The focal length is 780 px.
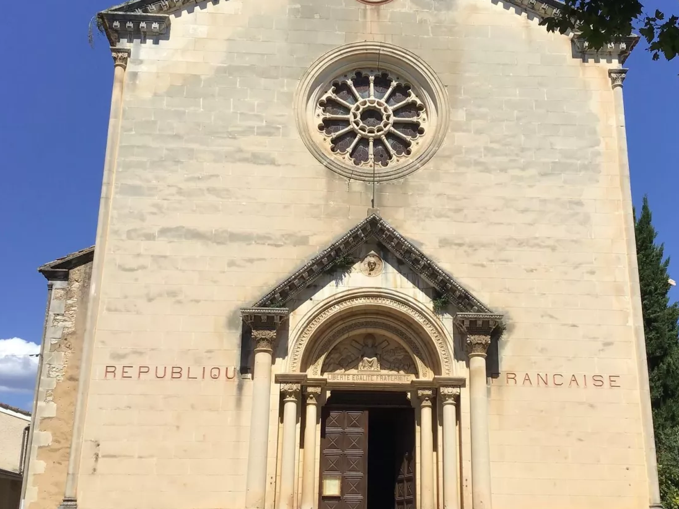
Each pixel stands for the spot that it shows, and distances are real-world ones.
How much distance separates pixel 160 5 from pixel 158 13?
21cm

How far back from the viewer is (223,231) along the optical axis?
1686 cm

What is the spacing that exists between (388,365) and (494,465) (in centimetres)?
296

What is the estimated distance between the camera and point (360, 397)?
55.1ft

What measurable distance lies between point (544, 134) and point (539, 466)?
24.1ft

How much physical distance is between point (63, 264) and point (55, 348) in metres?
1.83

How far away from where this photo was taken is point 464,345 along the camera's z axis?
15776 millimetres

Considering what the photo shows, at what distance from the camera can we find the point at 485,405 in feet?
50.4

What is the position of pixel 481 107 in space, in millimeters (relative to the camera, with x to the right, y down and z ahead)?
(3291, -3408, 17841)

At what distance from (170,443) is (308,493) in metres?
2.88

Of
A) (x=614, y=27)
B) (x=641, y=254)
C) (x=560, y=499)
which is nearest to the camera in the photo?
(x=614, y=27)

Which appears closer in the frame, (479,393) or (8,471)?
(479,393)

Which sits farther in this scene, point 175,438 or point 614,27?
point 175,438

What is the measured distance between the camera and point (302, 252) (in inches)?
660

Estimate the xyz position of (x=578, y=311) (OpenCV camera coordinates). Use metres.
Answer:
(5.10, 1.23, 16.43)

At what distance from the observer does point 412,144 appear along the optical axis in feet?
59.0

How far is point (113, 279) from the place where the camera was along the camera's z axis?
651 inches

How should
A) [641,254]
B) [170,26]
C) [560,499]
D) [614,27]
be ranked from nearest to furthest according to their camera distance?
1. [614,27]
2. [560,499]
3. [170,26]
4. [641,254]

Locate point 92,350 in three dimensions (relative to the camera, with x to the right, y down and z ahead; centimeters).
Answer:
(-495, 192, 1606)

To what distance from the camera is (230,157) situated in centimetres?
1738

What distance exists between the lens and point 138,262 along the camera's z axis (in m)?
16.6

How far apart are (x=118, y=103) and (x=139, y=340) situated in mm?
5383
